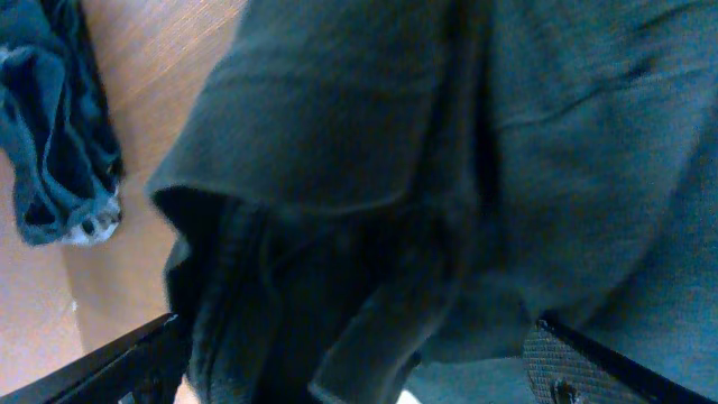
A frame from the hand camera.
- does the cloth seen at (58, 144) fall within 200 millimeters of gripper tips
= nope
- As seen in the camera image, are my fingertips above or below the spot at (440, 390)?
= above
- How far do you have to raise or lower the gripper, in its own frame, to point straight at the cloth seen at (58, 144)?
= 32 millimeters down
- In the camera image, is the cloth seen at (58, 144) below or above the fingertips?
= above
